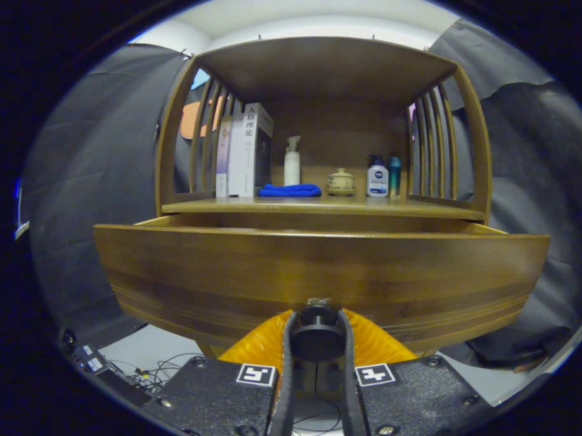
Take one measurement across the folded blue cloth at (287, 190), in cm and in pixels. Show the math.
Physical size ≈ 14.1 cm
Opposite edges: (260, 190), (321, 190)
Size in pixels = 321 − 260 = 61 px
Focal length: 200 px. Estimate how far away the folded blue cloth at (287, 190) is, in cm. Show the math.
Depth = focal length × physical size / size in pixels = 200 × 14.1 / 61 = 46.2 cm
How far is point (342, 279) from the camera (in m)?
0.142
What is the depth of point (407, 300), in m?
0.147
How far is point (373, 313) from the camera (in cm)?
14.8
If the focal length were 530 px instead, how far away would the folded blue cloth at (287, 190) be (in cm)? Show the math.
Depth = focal length × physical size / size in pixels = 530 × 14.1 / 61 = 122.5 cm
